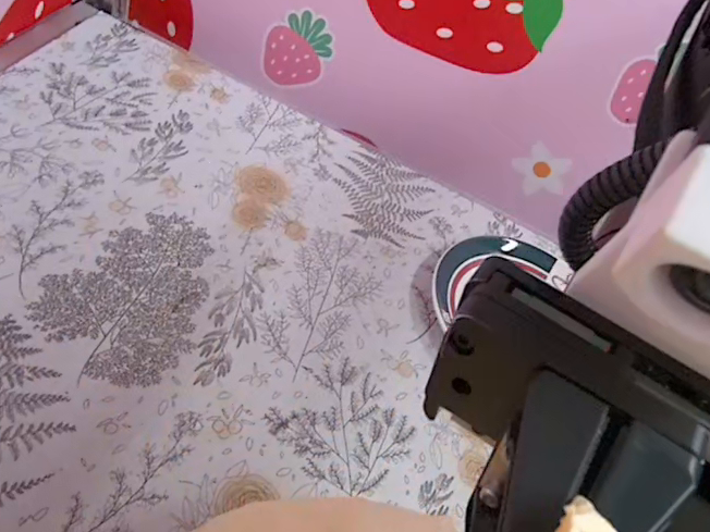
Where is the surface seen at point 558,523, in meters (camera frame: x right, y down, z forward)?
(0.047, 0.056, 0.165)

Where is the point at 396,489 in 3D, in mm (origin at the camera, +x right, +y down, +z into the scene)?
(30, 137, 484)

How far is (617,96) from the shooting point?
0.67 metres

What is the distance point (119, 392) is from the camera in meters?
0.48

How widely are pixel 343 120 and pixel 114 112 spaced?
0.24 metres

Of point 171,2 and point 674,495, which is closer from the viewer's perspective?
point 674,495

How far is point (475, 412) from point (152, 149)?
0.48m

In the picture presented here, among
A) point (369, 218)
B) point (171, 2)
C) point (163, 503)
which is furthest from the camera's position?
point (171, 2)

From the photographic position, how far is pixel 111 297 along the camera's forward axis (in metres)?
0.52

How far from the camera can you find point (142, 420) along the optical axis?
1.537 ft

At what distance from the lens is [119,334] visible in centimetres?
50.4

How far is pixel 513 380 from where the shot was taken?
19.5 cm

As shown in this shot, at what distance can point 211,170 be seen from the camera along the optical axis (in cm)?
63.6

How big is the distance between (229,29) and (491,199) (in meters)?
0.33

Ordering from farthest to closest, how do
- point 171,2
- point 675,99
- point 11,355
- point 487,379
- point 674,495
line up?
point 171,2, point 11,355, point 675,99, point 487,379, point 674,495

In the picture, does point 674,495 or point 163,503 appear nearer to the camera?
point 674,495

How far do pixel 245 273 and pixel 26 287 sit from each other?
14.5 centimetres

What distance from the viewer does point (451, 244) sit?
2.185ft

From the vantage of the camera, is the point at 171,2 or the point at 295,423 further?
the point at 171,2

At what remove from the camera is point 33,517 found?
41.5 centimetres

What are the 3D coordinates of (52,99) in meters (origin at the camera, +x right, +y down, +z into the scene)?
(-0.246, -0.130, 0.638)

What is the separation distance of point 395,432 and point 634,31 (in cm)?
40.0

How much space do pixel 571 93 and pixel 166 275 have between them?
40.7 cm
